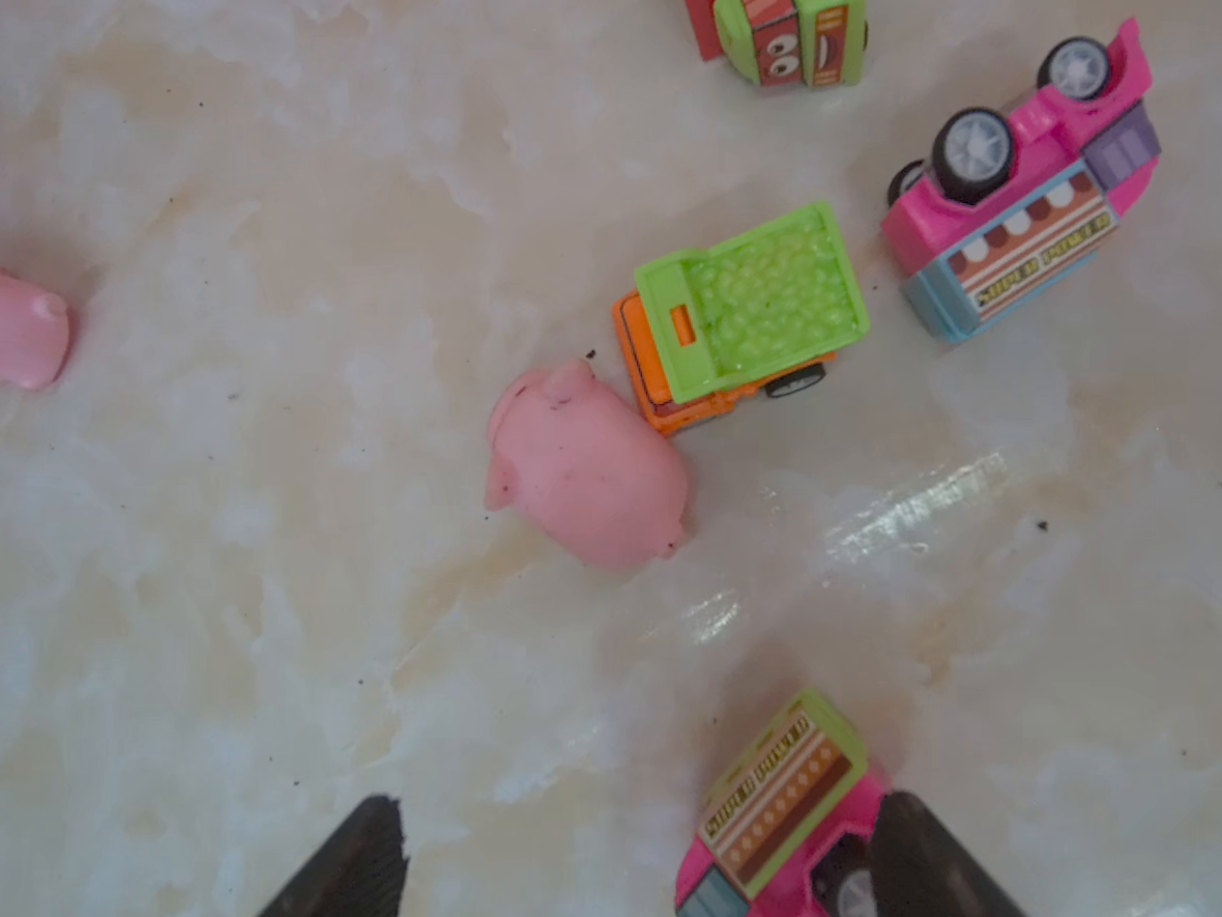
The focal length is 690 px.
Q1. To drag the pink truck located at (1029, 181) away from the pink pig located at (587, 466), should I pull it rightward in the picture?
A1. Yes.

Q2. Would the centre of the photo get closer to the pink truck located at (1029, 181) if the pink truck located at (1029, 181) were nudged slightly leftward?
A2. Yes.

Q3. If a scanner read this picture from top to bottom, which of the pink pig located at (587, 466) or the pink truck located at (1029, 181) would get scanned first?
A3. The pink truck.

